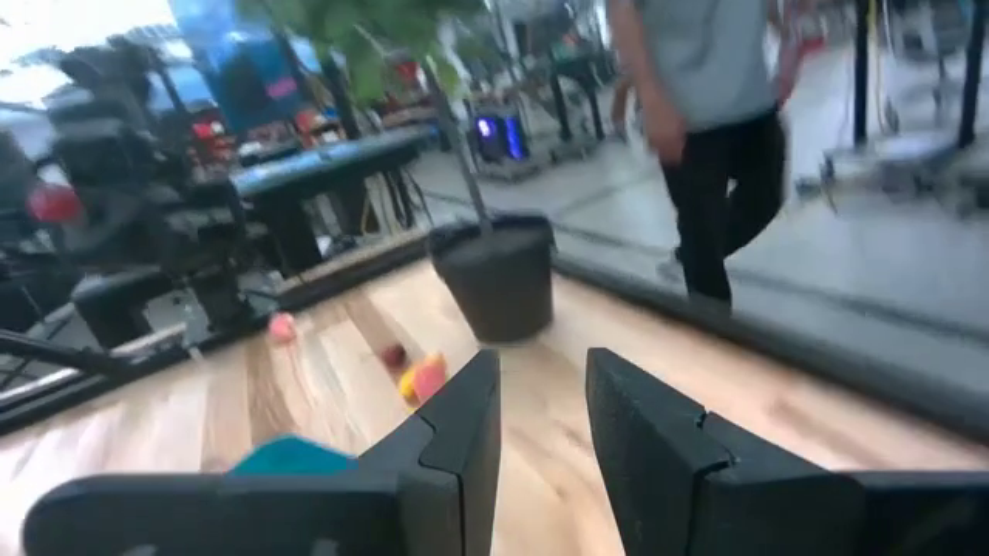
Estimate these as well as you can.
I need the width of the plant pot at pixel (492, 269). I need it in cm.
9.5 cm.
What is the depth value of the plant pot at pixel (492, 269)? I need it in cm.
43.7 cm.
